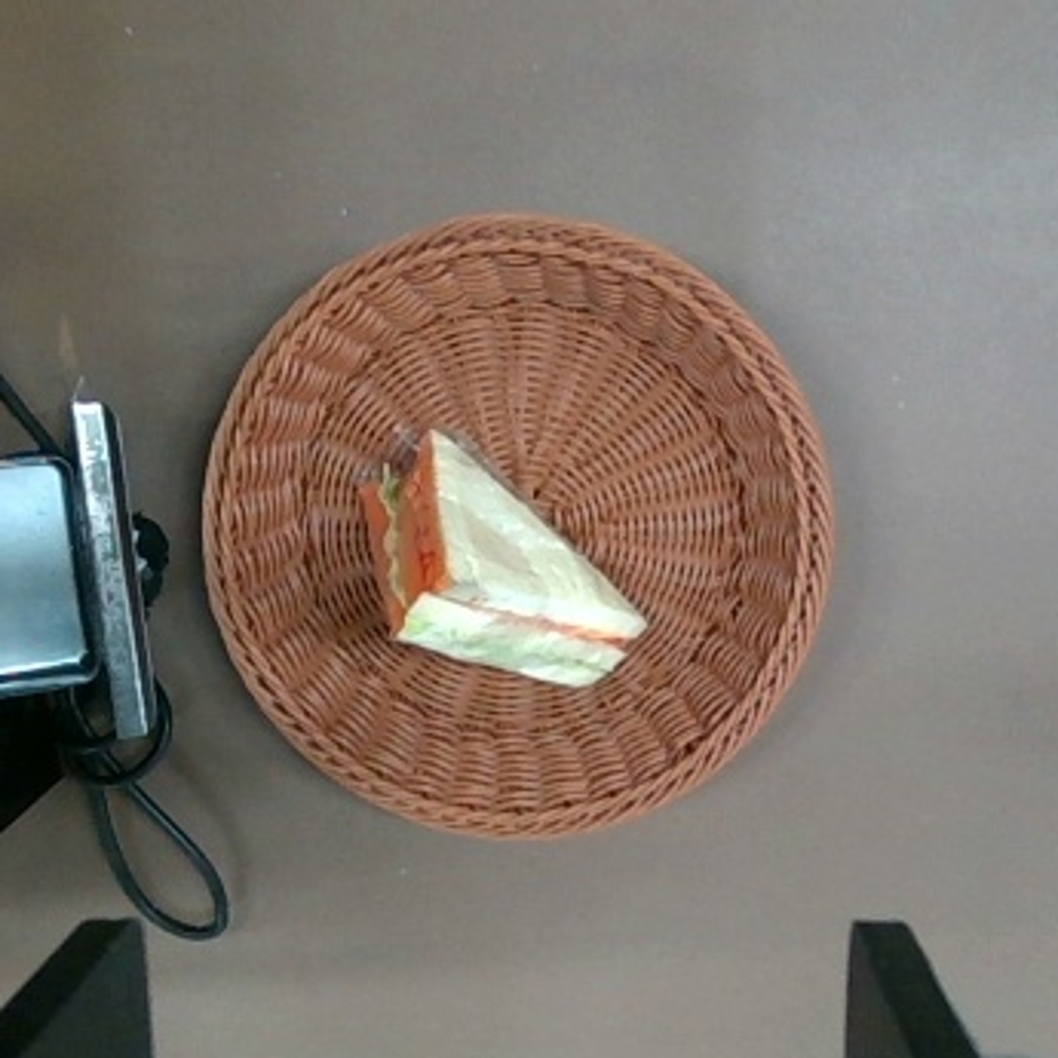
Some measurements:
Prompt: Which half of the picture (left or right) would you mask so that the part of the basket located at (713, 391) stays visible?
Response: Left.

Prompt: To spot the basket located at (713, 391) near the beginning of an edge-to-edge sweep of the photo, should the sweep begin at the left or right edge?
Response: Right.

